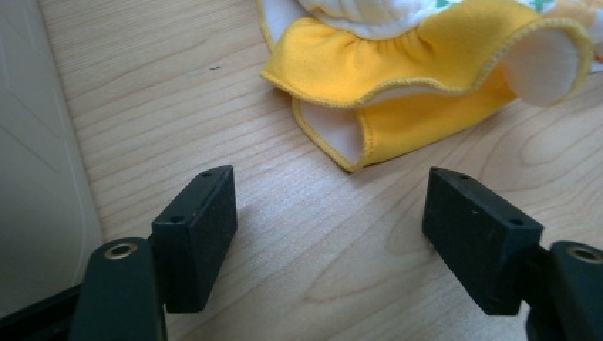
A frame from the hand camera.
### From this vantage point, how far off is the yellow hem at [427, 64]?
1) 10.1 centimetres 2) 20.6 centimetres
1

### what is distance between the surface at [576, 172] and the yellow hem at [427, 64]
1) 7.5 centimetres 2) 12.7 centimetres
1

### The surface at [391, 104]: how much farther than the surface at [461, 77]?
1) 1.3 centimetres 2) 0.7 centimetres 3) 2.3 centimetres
3

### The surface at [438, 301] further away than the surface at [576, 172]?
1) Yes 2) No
2

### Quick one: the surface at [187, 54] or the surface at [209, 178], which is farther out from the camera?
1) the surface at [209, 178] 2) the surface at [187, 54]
2

